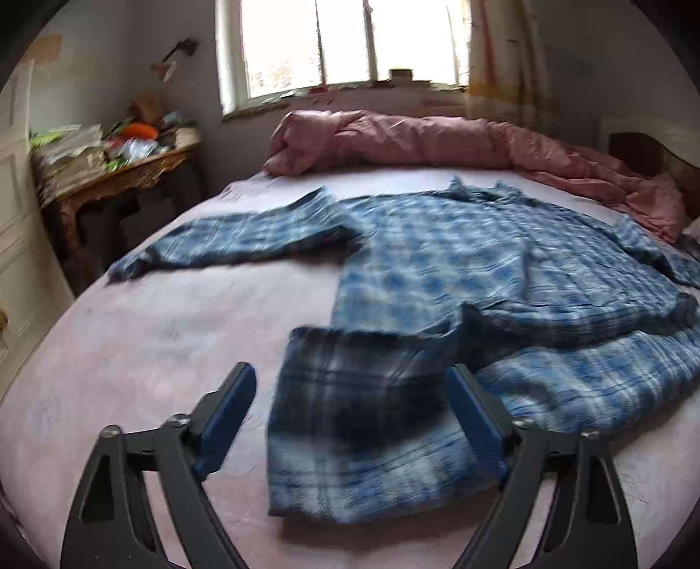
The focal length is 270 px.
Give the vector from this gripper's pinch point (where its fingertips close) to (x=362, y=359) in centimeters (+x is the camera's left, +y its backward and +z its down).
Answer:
(-0.8, -1.2, 0.1)

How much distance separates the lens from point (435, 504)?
3.46 inches

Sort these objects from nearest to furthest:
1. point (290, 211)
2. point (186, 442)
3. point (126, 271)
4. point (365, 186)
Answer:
1. point (186, 442)
2. point (126, 271)
3. point (290, 211)
4. point (365, 186)

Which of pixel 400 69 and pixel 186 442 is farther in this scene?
pixel 400 69

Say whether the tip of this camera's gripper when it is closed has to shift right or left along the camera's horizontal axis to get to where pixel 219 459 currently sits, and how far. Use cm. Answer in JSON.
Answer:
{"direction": "left", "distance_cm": 4.2}

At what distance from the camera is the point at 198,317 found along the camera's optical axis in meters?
0.239

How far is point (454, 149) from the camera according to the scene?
84.2 cm

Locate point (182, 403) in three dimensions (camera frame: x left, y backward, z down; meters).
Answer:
(0.118, -0.154, 0.079)

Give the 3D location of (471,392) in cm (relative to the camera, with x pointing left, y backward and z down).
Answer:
(-4.5, -8.6, 3.7)

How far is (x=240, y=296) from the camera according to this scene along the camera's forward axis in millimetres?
265

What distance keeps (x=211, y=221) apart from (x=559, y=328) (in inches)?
21.19

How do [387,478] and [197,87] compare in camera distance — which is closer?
[387,478]

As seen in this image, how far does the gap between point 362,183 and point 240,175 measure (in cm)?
89.7

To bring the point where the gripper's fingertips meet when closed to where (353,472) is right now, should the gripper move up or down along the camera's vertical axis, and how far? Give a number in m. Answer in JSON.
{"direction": "down", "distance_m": 0.052}

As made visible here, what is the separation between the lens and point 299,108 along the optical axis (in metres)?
1.067

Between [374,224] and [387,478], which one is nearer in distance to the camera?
[387,478]

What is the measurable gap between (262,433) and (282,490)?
5.2 cm

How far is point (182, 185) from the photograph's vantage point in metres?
1.183

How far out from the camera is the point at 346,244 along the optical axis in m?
0.327

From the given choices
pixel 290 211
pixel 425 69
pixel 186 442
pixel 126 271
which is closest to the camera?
pixel 186 442

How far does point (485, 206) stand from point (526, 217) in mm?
92

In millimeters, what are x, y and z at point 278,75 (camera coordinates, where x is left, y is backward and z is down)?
(381, -1091, -1203)

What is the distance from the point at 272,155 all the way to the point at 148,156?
612mm

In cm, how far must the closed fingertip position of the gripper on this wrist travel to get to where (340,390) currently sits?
1.7

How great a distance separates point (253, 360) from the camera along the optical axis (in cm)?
19.1

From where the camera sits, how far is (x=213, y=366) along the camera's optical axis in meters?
0.186

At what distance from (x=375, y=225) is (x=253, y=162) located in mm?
1130
